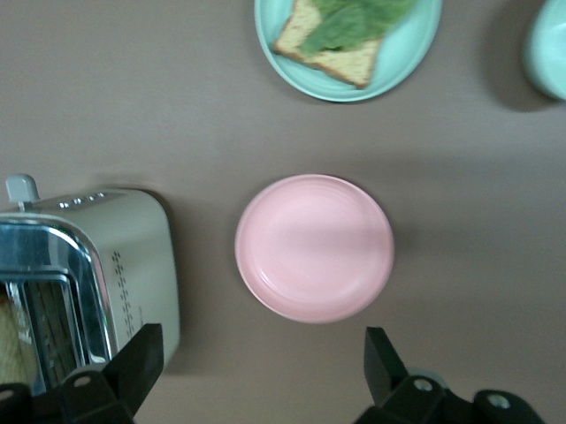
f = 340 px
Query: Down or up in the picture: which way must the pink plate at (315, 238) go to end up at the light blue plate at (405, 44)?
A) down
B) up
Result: B
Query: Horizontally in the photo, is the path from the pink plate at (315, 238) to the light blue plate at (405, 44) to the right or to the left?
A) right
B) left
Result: A
